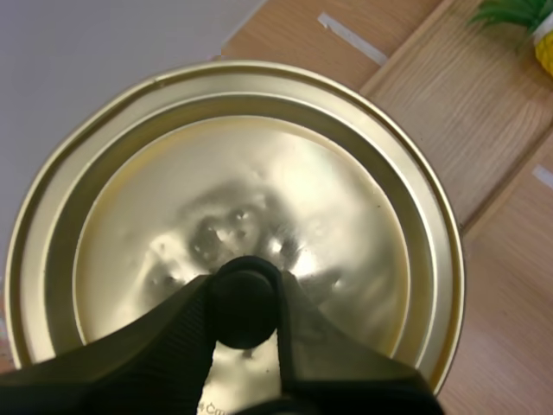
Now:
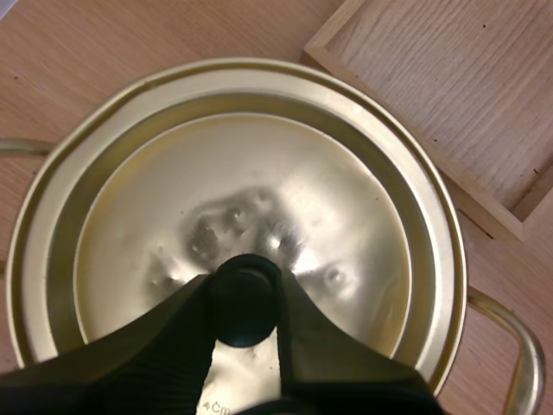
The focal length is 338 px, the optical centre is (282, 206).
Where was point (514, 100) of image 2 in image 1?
[443, 179]
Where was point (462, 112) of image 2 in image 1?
hidden
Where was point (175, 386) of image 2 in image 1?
on the gripper
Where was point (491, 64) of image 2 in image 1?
[426, 156]
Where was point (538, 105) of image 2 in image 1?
[460, 182]
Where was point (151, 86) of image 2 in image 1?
moved
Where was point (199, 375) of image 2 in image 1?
on the gripper
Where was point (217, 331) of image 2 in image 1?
on the gripper
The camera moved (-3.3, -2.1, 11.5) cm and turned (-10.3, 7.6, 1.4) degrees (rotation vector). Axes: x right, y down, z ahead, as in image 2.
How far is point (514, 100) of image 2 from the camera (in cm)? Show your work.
In image 1: (443, 179)
Lens distortion: small
Without the rotation = (443, 179) rotated by (10.3, -7.6, -1.4) degrees = (394, 116)
Parallax in x = 394 - 514 = -120 px
Pixels from centre = 394 - 282 = 112 px
Depth = (focal length * move right - pixels from centre * move ahead) / parallax = (338 * (-3.3) - 112 * 11.5) / (-120) = (-1115.4 - 1288) / (-120) = -2403.4 / (-120) = 20.0 cm
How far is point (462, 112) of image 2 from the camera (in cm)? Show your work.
In image 1: hidden, so can't triangulate
Depth ≈ 19.7 cm
